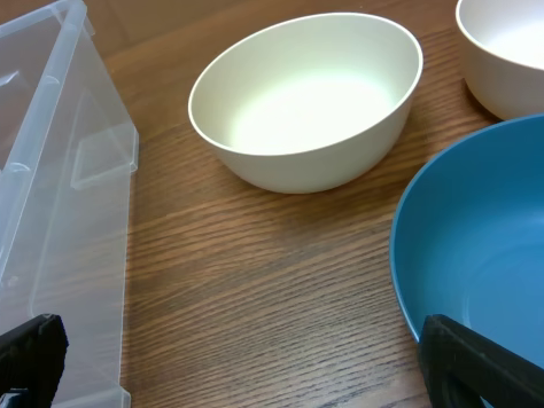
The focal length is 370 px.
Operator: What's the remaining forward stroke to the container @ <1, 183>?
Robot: 3.2 in
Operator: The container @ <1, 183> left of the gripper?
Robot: yes
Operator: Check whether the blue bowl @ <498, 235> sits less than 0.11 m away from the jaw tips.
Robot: no
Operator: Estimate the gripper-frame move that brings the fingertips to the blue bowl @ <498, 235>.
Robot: right by 5.9 in / down by 1.4 in / forward by 4.5 in
